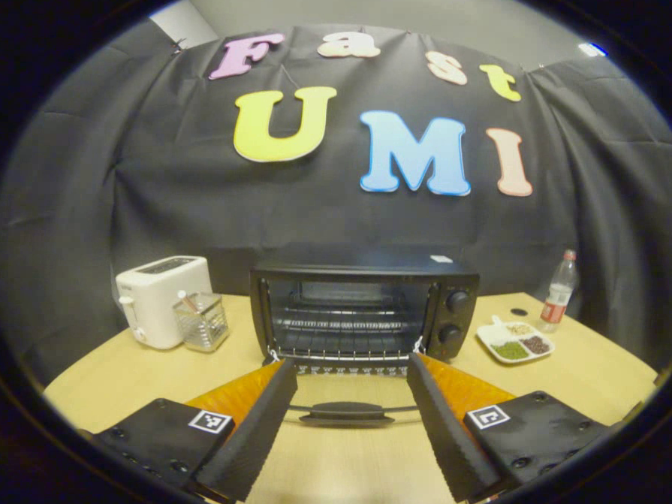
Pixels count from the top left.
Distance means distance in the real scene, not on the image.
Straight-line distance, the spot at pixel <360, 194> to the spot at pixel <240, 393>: 67 cm.
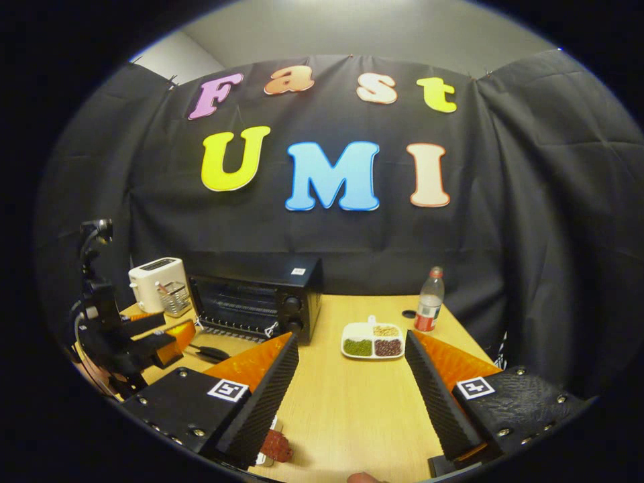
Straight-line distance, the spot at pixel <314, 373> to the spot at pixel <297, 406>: 10 cm.
